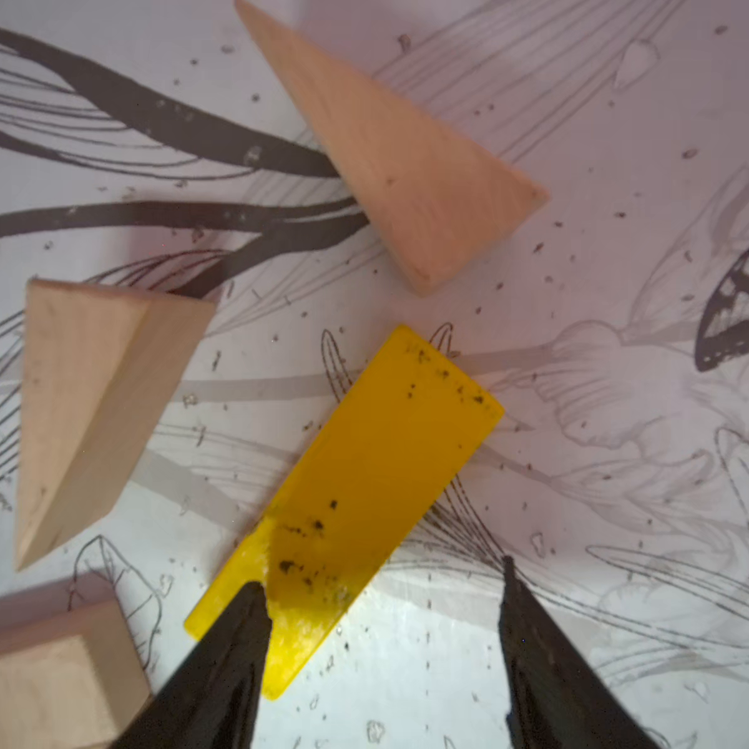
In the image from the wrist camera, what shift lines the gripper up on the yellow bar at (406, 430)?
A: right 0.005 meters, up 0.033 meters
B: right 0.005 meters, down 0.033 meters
A
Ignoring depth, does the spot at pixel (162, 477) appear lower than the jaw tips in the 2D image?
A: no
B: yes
A
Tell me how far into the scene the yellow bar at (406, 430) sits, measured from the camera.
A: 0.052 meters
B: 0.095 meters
B
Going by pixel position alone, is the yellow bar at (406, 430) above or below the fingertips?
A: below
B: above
B
